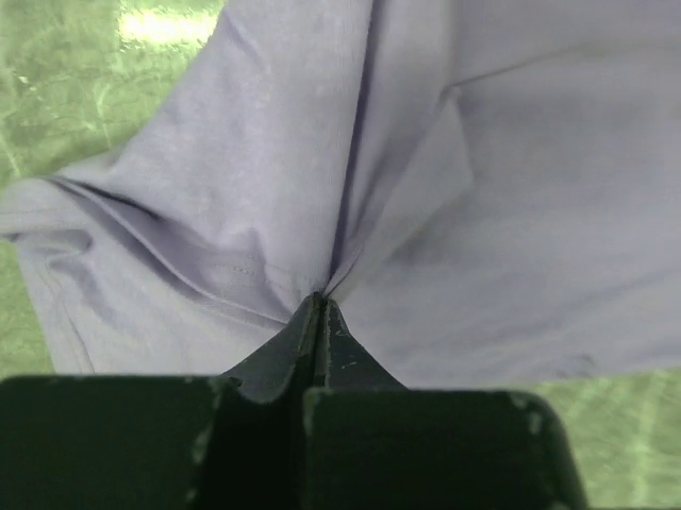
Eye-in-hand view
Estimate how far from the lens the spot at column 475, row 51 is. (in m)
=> ~0.176 metres
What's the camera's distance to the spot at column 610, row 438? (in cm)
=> ~26.4 centimetres
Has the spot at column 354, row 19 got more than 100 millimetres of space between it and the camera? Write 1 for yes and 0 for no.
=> 1
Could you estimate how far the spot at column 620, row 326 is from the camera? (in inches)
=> ~9.1 inches
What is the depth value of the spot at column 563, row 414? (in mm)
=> ~256 millimetres
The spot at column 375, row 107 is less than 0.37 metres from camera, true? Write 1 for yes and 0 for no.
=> 1
